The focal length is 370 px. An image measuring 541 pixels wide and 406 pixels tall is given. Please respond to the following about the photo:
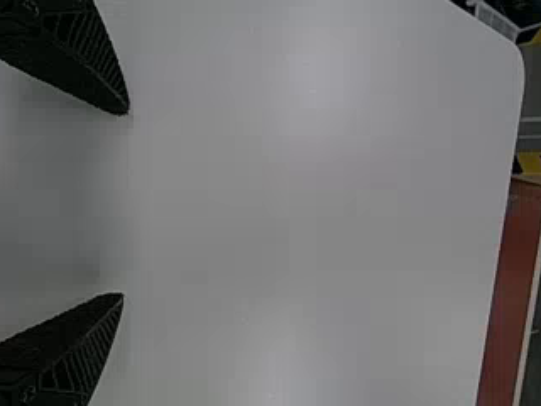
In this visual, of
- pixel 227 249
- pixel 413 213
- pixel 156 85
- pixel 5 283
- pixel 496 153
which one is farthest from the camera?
pixel 496 153

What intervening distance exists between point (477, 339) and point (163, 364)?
347 millimetres

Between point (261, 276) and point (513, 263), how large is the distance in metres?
2.49

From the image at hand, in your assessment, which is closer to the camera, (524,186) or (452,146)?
(452,146)

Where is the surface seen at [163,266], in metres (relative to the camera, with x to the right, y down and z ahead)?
(-0.059, 0.035, 0.201)

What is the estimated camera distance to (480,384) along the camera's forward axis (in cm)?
215.3

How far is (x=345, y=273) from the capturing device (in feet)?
0.91

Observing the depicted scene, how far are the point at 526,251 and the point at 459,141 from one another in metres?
2.46

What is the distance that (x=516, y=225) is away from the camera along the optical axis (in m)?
2.18

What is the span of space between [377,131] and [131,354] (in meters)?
0.22

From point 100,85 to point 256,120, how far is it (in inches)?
3.62

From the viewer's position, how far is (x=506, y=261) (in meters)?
2.16

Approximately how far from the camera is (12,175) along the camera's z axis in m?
0.16

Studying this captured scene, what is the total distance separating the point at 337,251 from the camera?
270 mm

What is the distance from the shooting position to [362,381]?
0.991 feet

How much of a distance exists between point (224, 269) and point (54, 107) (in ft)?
0.40

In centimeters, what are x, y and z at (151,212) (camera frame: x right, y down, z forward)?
(-6.4, 0.5, 19.5)

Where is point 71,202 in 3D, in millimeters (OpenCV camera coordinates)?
(-95, 0, 174)

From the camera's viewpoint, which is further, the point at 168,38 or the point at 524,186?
the point at 524,186

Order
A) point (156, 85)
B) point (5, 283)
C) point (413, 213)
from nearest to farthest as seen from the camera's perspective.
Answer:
point (5, 283), point (156, 85), point (413, 213)

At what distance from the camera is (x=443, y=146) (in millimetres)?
326

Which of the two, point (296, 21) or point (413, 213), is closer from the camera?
point (296, 21)

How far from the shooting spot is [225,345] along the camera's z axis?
228mm
